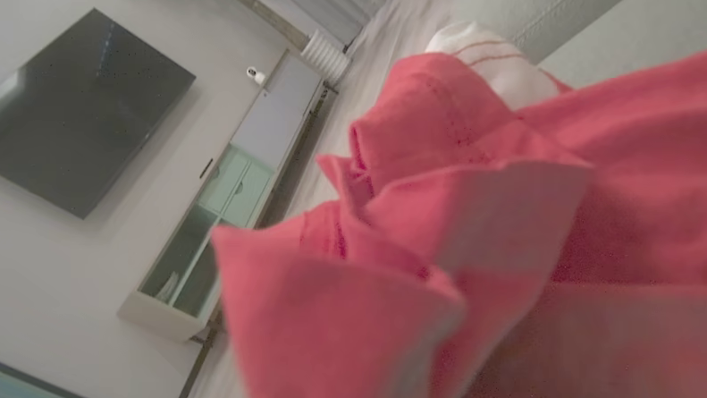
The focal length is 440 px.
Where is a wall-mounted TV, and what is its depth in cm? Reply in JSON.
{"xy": [56, 129], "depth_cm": 226.3}
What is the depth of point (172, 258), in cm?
213.0
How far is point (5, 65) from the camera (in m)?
2.290
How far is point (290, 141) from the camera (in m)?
2.785
